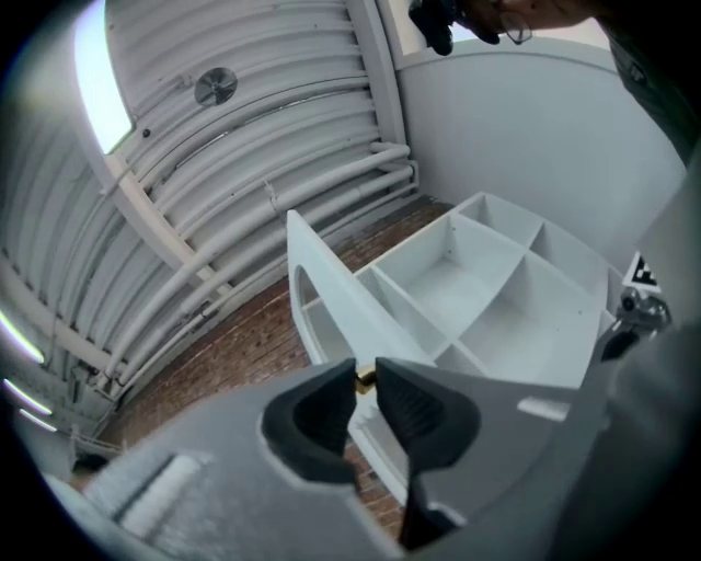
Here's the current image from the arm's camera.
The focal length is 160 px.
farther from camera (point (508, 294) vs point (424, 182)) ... point (424, 182)
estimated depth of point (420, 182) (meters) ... 1.318
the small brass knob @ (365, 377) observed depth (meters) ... 0.108
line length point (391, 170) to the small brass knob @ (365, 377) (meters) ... 1.466
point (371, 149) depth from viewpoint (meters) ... 1.237
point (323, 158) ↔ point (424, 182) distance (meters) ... 0.873
